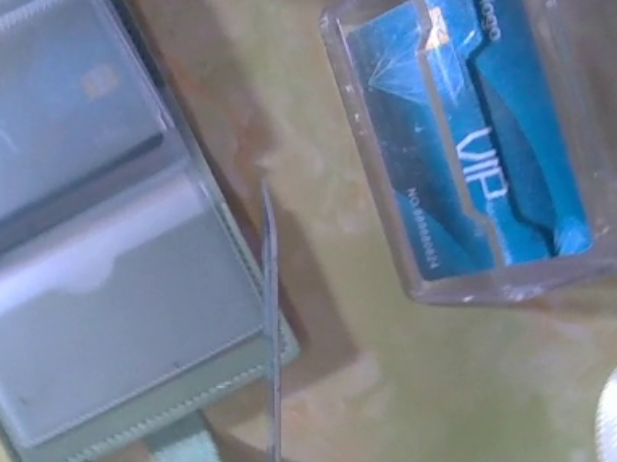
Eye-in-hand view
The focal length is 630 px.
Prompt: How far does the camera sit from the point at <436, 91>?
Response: 0.194 meters

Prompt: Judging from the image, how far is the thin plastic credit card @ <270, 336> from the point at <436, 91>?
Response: 0.094 meters

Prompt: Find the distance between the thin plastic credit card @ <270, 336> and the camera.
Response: 0.208 meters

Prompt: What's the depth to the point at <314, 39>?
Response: 0.217 meters

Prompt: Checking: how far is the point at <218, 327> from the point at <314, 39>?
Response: 0.102 meters

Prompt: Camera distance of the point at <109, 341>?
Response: 0.203 meters

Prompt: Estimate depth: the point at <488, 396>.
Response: 0.227 meters

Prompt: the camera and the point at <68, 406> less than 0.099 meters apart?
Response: no

